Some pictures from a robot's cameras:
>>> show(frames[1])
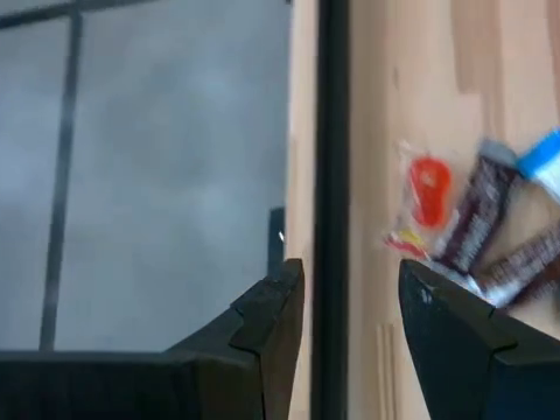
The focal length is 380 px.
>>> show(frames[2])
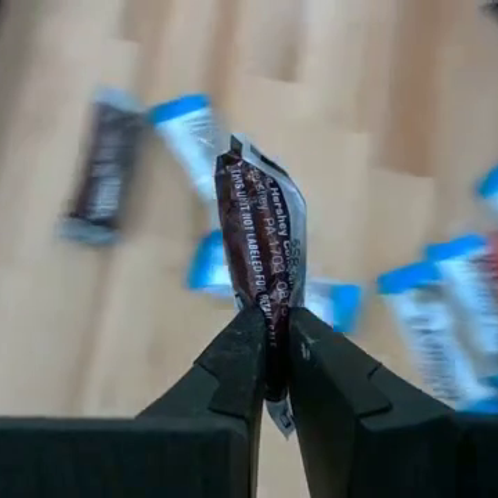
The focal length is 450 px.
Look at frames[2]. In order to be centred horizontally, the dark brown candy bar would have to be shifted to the right.
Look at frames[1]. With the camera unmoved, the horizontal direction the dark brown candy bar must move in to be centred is left.
